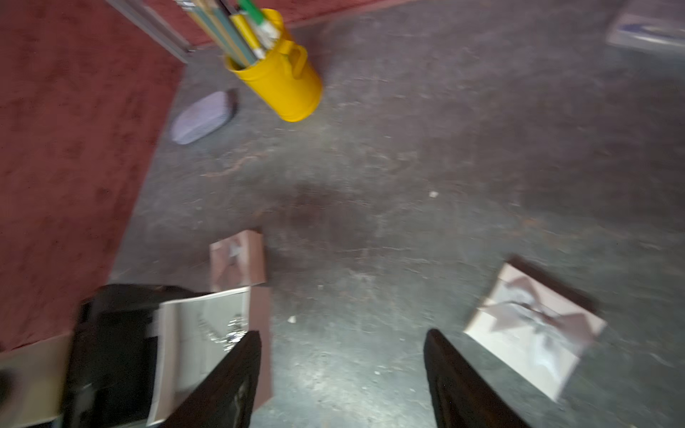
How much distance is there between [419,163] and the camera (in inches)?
11.96

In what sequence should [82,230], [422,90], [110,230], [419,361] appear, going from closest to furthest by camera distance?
1. [419,361]
2. [422,90]
3. [82,230]
4. [110,230]

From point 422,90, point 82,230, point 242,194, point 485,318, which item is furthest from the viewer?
point 82,230

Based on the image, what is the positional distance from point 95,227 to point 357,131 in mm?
675

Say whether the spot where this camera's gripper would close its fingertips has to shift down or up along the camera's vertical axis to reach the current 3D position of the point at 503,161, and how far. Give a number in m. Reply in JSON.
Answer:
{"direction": "up", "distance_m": 0.099}

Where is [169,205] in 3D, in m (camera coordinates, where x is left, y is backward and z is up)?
(0.362, -0.516, 0.008)

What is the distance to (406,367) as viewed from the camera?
25.9 centimetres

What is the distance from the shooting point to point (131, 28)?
58.1cm

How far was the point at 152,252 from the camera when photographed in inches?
19.83

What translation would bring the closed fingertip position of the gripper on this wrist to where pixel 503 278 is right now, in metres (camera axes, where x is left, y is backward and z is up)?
(-0.153, -0.128, -0.009)

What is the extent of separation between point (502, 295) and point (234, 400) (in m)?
0.23

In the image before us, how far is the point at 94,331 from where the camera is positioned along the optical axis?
0.19m

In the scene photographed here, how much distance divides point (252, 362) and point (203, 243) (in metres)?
0.41

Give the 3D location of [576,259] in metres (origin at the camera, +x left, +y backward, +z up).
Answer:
(-0.218, -0.220, -0.043)

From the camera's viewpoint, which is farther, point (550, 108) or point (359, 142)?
point (359, 142)

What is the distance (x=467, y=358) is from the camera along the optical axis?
0.780ft

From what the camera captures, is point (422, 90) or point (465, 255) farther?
point (422, 90)

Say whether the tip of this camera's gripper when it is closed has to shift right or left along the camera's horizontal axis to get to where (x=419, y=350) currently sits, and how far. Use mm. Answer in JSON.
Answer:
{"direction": "right", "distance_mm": 86}

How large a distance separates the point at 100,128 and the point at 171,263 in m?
0.37

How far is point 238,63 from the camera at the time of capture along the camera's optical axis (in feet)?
1.14

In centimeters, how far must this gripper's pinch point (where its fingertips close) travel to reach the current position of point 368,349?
21.3

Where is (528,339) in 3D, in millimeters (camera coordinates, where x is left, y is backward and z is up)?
(-162, -204, -104)

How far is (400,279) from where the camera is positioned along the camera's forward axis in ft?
0.93

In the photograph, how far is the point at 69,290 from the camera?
0.56 m

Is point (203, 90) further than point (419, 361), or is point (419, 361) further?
point (203, 90)

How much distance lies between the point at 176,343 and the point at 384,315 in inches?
8.02

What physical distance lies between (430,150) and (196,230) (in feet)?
1.41
